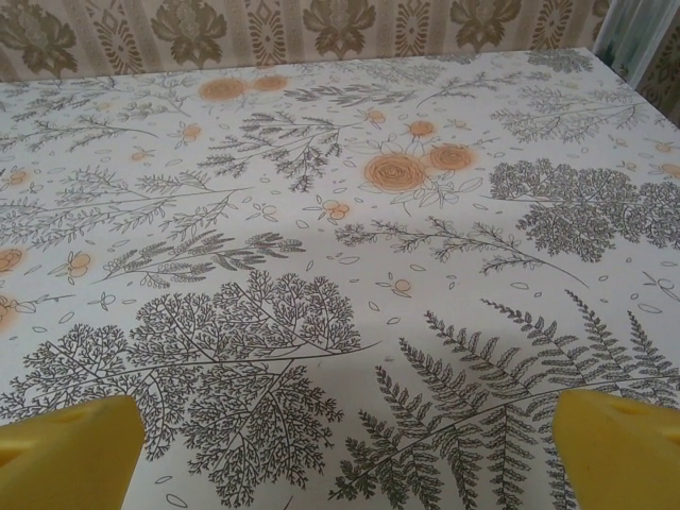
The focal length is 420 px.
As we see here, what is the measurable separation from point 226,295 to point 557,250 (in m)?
0.177

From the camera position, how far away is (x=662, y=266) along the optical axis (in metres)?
0.215

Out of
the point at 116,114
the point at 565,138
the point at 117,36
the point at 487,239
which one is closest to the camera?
the point at 487,239

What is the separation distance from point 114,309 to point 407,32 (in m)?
0.367

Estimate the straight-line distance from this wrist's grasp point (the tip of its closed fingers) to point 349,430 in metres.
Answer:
0.078

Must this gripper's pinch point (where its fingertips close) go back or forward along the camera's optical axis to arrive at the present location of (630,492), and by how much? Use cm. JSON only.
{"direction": "back", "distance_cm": 2.2}

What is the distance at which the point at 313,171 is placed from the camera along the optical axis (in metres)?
0.275

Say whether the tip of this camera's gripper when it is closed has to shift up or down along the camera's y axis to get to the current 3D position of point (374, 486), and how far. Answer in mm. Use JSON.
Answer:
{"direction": "down", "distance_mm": 49}

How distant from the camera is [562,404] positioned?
9.1cm

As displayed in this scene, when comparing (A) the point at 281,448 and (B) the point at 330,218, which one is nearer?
(A) the point at 281,448

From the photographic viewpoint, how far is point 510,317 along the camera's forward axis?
0.197 meters

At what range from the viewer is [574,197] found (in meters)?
0.252

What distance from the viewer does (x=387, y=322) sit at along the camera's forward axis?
197 mm

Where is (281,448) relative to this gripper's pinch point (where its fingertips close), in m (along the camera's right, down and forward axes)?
(-0.025, 0.040, 0.067)

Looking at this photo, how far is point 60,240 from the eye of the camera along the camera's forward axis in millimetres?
238

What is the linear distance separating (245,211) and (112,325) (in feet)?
0.312

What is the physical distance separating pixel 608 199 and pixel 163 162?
0.291 metres

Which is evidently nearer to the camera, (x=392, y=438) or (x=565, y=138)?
(x=392, y=438)

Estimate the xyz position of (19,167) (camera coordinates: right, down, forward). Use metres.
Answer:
(-0.226, -0.061, 0.287)

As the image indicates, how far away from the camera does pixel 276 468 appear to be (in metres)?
0.155

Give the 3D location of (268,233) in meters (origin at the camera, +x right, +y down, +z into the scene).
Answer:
(-0.043, -0.012, 0.238)

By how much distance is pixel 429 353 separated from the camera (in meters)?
0.185

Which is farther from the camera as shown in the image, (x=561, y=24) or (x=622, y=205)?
(x=561, y=24)

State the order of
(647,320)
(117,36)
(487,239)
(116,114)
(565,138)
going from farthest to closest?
(117,36)
(116,114)
(565,138)
(487,239)
(647,320)

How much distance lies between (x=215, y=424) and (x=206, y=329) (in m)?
0.046

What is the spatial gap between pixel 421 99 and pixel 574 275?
0.630 ft

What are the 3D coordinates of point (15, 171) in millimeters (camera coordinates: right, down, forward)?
(-226, -57, 283)
